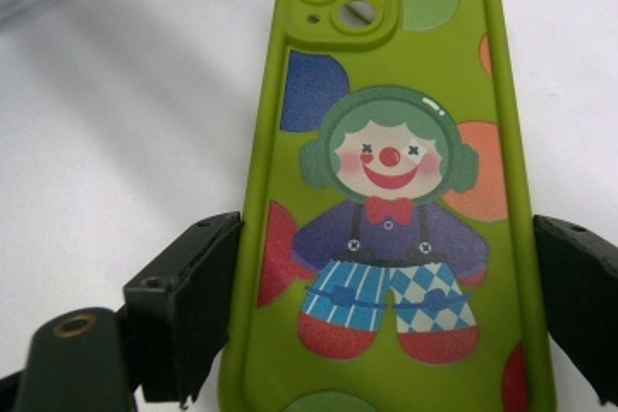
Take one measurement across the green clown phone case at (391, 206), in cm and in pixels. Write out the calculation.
Actual size ≈ 6.3 cm
Endpoints: (246, 206), (527, 206)
Size in pixels = 527 - 246 = 281 px
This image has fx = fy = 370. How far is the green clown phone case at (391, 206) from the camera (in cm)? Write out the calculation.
Depth = focal length × actual size / size in pixels = 370 × 6.3 / 281 = 8.3 cm
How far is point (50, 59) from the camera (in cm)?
12.6
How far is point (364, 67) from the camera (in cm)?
9.9
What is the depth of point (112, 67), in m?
0.125
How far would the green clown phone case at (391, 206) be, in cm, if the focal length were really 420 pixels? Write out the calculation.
Depth = focal length × actual size / size in pixels = 420 × 6.3 / 281 = 9.4 cm
